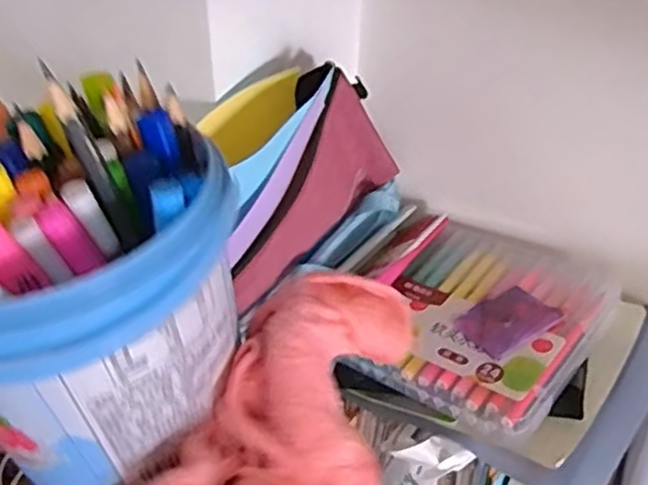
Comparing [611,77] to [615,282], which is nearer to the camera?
[615,282]

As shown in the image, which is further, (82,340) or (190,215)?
(190,215)

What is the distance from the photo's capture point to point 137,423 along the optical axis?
253mm

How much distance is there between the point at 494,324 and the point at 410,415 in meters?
0.10

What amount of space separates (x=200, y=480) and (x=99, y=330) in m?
0.08

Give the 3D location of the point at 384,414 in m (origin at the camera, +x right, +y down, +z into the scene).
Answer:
(0.052, 0.146, 0.582)

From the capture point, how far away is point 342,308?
0.29 meters

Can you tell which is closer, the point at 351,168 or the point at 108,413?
the point at 108,413

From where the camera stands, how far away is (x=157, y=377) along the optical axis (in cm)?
24.5

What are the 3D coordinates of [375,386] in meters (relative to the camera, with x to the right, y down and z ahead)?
(0.044, 0.123, 0.590)

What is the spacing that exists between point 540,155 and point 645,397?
9.94 inches

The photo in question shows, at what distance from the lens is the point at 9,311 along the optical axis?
20.2cm

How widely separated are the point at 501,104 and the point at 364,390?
0.32 metres

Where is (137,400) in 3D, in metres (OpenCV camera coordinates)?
(-0.067, 0.056, 0.247)

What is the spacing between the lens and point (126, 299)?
0.21 m

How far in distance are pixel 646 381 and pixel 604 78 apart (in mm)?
282

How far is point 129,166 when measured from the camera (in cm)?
25.6

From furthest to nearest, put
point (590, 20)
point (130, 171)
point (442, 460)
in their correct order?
point (590, 20) > point (442, 460) > point (130, 171)

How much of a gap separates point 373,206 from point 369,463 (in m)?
0.41

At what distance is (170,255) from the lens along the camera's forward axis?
0.725ft

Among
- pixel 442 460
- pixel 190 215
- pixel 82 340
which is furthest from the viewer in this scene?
pixel 442 460

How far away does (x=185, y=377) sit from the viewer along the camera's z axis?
0.840 ft

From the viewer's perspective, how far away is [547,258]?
625 mm
